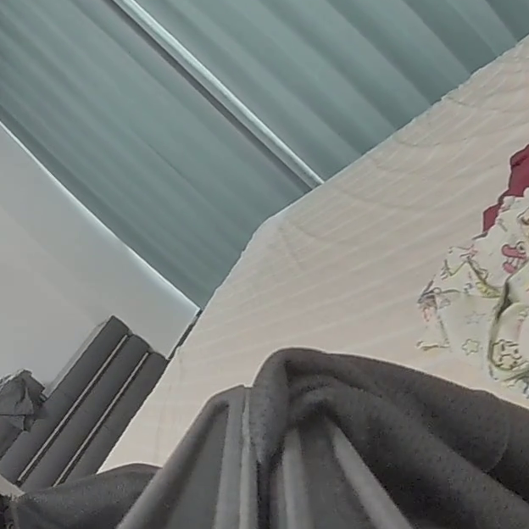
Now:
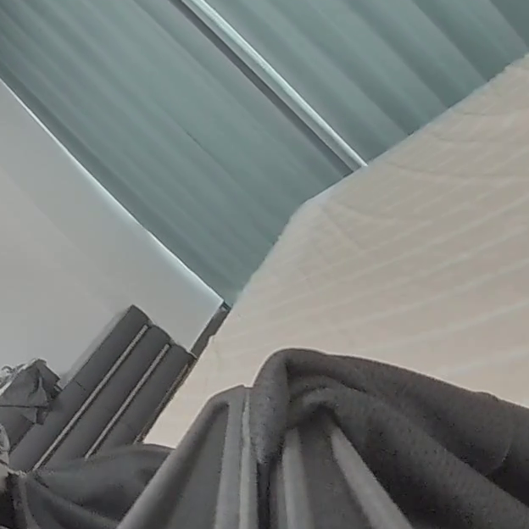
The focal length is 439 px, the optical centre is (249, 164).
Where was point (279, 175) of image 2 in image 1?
[245, 193]
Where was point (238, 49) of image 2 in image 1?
[201, 77]
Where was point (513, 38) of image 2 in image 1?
[456, 65]
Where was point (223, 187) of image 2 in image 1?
[194, 204]
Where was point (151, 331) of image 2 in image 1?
[131, 341]
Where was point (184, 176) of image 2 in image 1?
[157, 194]
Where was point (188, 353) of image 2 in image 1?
[165, 362]
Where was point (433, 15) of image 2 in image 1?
[379, 45]
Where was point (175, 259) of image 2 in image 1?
[152, 271]
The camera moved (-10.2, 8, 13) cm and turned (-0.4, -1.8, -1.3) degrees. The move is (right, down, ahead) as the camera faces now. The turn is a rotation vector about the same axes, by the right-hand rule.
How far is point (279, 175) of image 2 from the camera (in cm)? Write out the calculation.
Match in image 1: (245, 193)
Lens distortion: small
Corrected for the turn = (245, 193) rotated by (0.4, 1.8, 1.3) degrees = (258, 190)
Shift in x = 258 − 279 = -21 px
Pixels from centre = 258 − 249 = 9 px
Depth = (focal length × move right − pixels from centre × move ahead) / shift = (439 × (-10.2) − 9 × 13) / (-21) = (-4477.8 − 117) / (-21) = -4594.8 / (-21) = 218.8 cm
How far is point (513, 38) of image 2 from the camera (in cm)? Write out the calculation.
Match in image 1: (456, 65)
Lens distortion: too large to triangulate
Estimated depth ≈ 137.0 cm
